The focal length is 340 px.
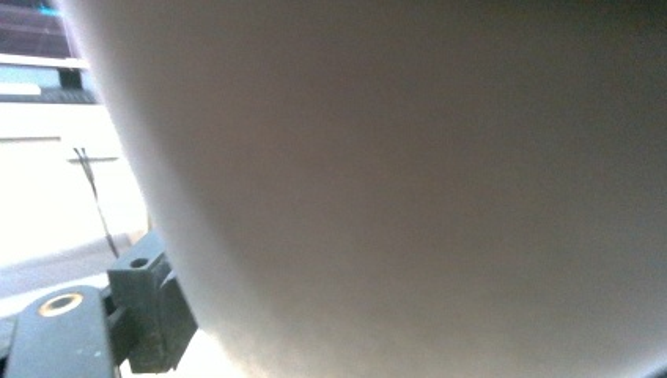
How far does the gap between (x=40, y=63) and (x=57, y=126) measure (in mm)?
425

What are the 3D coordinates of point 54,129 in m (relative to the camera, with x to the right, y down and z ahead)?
(-0.946, -0.201, 1.146)

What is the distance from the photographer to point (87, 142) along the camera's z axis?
119.0 cm

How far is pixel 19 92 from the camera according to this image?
1223 millimetres

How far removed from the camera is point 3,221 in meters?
1.137

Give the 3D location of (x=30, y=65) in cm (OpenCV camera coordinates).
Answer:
(-119.8, -49.0, 134.1)

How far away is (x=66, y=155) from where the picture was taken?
1171 millimetres

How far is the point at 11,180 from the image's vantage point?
3.614ft

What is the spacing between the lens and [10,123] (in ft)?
3.583

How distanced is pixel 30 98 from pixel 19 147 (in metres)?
0.228

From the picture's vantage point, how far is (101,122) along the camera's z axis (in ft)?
4.002

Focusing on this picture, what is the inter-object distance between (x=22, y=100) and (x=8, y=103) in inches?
2.15

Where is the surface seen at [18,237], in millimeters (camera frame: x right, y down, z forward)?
(-1105, 167, 1186)

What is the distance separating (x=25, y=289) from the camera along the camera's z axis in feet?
4.215

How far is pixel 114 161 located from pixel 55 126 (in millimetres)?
204

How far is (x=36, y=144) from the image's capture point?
110.2 cm
